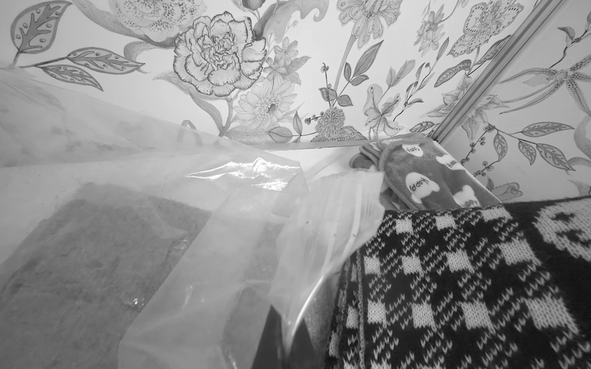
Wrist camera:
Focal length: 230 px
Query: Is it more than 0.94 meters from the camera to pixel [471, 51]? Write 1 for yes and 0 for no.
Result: 0
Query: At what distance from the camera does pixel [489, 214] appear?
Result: 0.221 meters
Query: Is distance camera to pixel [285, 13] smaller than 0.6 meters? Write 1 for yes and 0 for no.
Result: 1
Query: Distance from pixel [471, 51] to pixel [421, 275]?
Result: 0.667 meters
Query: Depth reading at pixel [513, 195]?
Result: 0.677 meters
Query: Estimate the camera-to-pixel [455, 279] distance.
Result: 0.204 meters
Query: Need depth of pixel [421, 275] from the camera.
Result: 0.217 meters
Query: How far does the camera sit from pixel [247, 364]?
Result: 0.260 meters
